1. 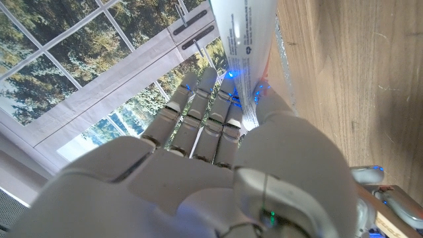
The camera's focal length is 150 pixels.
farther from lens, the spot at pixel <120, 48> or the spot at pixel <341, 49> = The spot at pixel <120, 48>
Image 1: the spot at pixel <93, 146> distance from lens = 520 mm
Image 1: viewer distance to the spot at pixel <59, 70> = 431 mm
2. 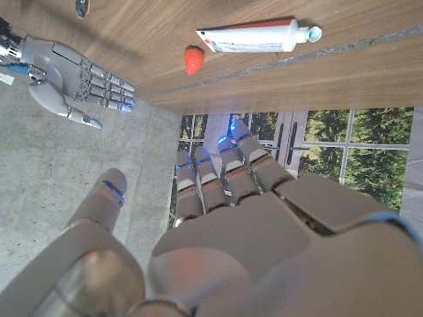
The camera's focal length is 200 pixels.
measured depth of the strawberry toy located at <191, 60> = 402 mm
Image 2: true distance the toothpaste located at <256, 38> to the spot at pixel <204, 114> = 654 mm
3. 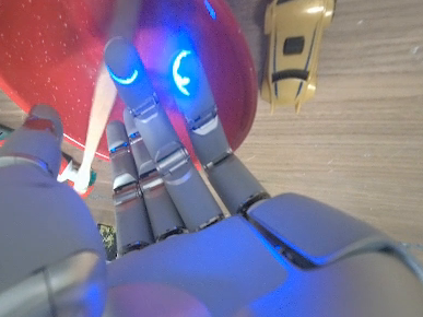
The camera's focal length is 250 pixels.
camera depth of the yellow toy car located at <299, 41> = 144 mm
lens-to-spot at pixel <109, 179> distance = 401 mm
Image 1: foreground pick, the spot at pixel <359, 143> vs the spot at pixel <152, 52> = The spot at pixel <359, 143>
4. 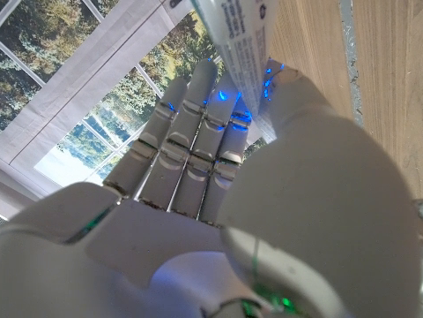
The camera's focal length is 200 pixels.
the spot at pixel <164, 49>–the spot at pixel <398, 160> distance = 489 mm
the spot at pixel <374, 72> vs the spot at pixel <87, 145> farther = The spot at pixel <87, 145>
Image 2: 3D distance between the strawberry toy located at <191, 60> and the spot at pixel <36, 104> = 664 mm
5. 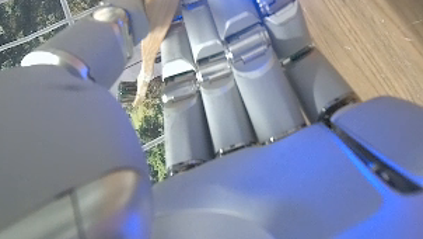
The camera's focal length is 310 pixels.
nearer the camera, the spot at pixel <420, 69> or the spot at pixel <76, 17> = The spot at pixel <420, 69>
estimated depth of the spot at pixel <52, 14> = 713 mm
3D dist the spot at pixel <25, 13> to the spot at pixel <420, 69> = 787 mm
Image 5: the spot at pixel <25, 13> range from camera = 716 mm
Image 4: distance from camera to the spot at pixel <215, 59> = 507 mm
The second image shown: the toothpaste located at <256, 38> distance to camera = 298 mm
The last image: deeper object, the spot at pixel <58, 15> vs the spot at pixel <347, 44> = The spot at pixel <58, 15>
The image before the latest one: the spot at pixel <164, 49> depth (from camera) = 465 mm
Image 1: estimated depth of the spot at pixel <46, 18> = 388 mm
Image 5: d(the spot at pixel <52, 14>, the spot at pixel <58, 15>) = 14 mm
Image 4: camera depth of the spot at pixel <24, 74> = 416 mm
